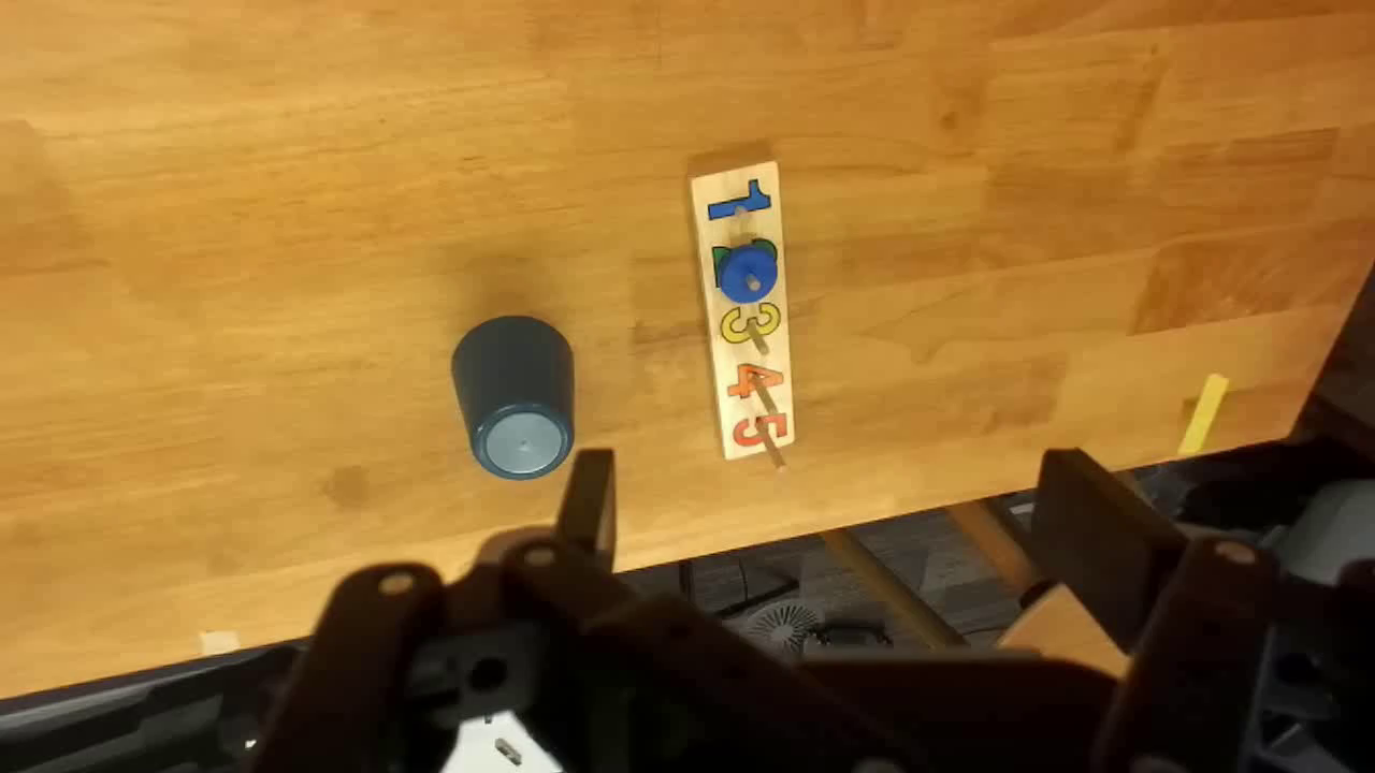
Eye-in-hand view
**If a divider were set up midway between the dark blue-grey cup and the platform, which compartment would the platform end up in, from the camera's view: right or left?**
Right

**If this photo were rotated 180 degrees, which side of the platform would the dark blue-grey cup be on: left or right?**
Right

